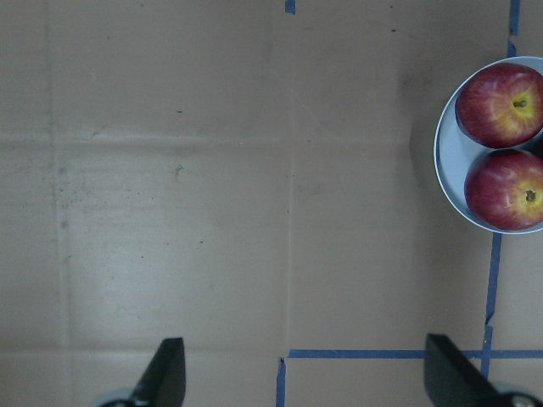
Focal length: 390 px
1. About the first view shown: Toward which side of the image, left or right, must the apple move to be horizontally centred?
Left
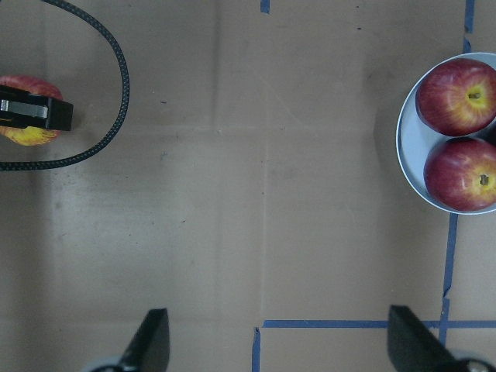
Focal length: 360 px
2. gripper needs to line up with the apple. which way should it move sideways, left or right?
Right
